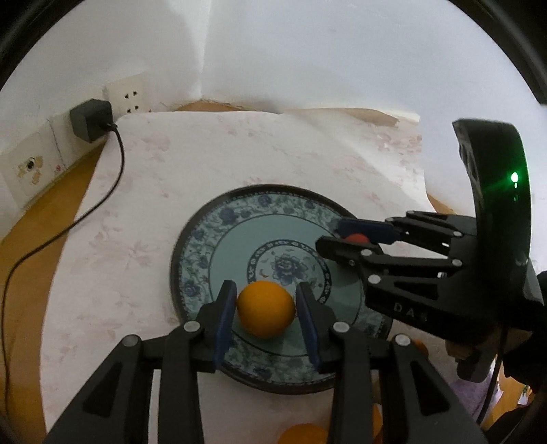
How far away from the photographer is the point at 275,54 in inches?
10.77

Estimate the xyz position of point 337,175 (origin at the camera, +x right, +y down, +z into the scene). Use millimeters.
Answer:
(100, -82, 273)

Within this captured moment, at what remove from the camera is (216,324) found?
0.078 m

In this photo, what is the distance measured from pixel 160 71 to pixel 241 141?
221 millimetres

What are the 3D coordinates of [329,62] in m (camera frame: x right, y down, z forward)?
(0.107, -0.289, 0.252)

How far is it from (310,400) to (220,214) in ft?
0.522

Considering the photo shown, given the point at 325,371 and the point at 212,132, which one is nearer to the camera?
the point at 325,371

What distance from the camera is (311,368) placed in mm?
111

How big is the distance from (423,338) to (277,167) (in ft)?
0.845

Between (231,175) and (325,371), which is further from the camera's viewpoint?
(231,175)

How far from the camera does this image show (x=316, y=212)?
0.660 feet

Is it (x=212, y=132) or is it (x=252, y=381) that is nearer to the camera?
(x=252, y=381)

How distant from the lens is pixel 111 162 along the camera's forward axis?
189 mm

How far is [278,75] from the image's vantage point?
1.004 feet

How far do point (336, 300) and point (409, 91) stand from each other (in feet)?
1.139

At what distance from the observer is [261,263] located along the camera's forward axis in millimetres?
161

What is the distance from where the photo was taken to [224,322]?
82 millimetres
